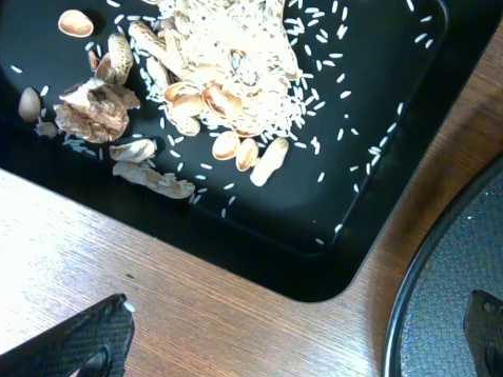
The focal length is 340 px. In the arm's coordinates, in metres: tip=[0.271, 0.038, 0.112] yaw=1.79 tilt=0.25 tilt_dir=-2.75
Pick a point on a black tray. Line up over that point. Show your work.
Black tray: at (407, 73)
Where the gripper would land: (308, 205)
Offset right in the image ≈ 0.054 m
Offset up in the image ≈ 0.079 m
Image right, in the arm's axes = (cos(yaw), sin(yaw)) = (cos(1.79), sin(1.79)) = (-0.217, 0.976)
Image up, in the arm's axes = (-sin(yaw), cos(yaw)) = (-0.976, -0.217)
Move = offset right × image right + offset up × image up = 0.054 × (-0.217, 0.976) + 0.079 × (-0.976, -0.217) = (-0.089, 0.036) m
Target = tip + move = (0.271, 0.038) + (-0.089, 0.036) = (0.182, 0.074) m
Length of the move = √((-0.089)² + 0.036²) = 0.096 m
Lined up already (within 0.02 m)? 0.096 ≥ 0.02, so no
